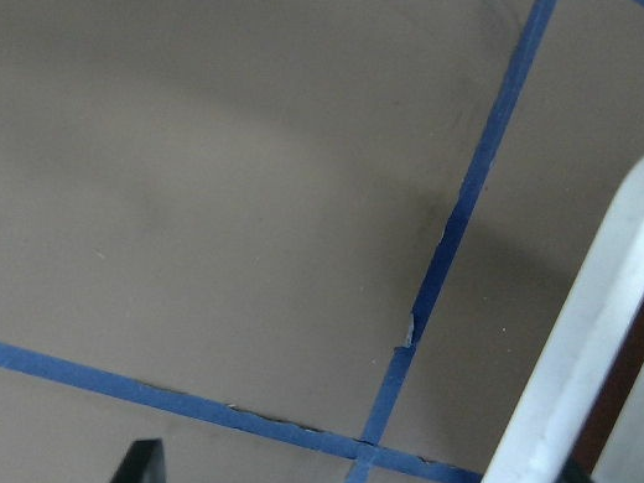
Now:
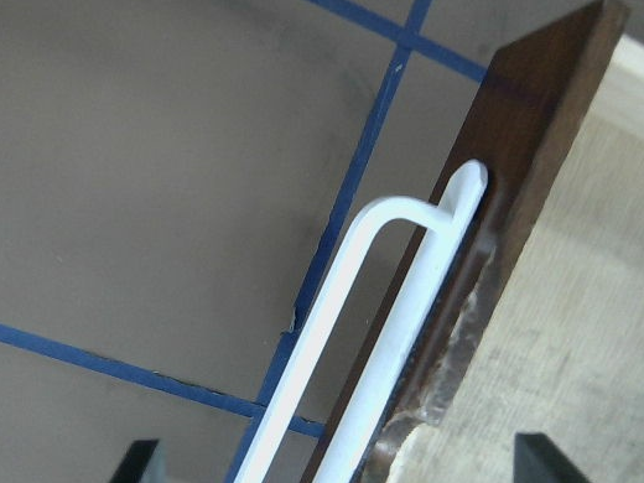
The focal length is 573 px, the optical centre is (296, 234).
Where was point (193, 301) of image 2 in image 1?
[281, 309]
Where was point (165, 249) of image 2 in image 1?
[244, 239]
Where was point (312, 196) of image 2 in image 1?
[438, 164]
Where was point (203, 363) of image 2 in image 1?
[293, 391]
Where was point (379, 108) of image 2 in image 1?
[527, 43]
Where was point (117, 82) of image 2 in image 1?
[178, 5]
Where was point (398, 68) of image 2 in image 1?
out of view
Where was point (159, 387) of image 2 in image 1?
[235, 424]
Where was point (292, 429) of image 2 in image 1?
[407, 472]
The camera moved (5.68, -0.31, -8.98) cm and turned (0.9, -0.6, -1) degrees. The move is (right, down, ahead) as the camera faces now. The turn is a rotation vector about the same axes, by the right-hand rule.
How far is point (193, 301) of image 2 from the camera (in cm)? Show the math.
Match in image 1: (281, 309)
Lens distortion: small
With the camera's turn undone = (281, 309) rotated by (-0.9, 0.6, 1) degrees = (286, 318)
Parallax in x = 286 - 193 = 93 px
Pixels from centre = 286 - 296 = -10 px
Depth = (focal length * move right - pixels from centre * move ahead) / parallax = (573 * 5.68 - (-10) * (-8.98)) / 93 = (3254.64 - 89.8) / 93 = 3164.84 / 93 = 34.0 cm
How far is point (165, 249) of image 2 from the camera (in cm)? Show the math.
Match in image 1: (244, 239)
Lens distortion: small
With the camera's turn undone = (244, 239) rotated by (-0.9, 0.6, 1) degrees = (250, 247)
Parallax in x = 250 - 165 = 85 px
Pixels from centre = 250 - 296 = -46 px
Depth = (focal length * move right - pixels from centre * move ahead) / parallax = (573 * 5.68 - (-46) * (-8.98)) / 85 = (3254.64 - 413.08) / 85 = 2841.56 / 85 = 33.4 cm
